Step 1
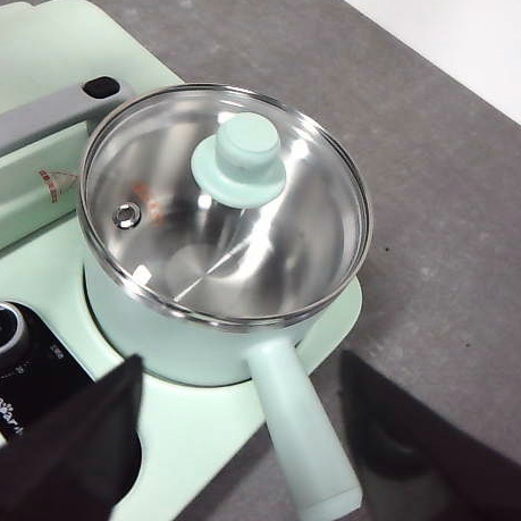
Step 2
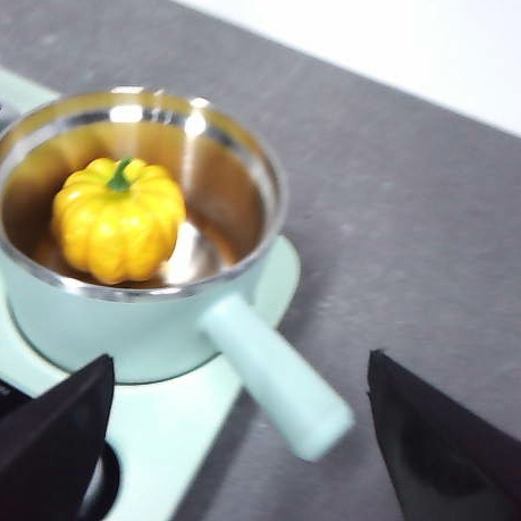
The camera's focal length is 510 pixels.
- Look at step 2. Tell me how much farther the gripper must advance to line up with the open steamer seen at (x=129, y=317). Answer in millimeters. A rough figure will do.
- approx. 104mm
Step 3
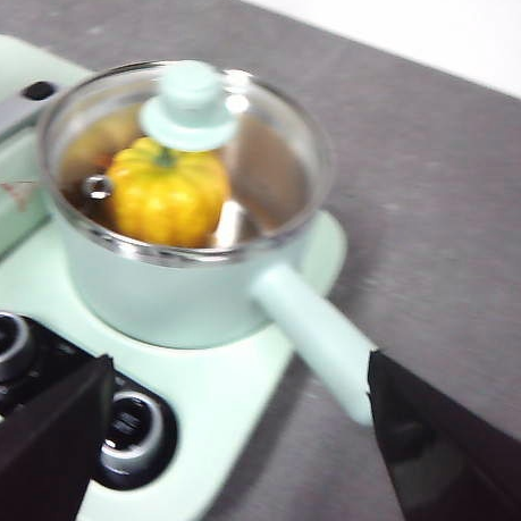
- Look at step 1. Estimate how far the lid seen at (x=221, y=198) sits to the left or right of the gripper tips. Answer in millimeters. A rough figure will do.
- left by 10mm
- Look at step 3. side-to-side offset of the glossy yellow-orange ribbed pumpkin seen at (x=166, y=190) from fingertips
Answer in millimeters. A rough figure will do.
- left by 46mm
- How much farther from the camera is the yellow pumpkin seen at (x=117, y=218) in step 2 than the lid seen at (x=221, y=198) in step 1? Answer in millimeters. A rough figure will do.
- 50mm
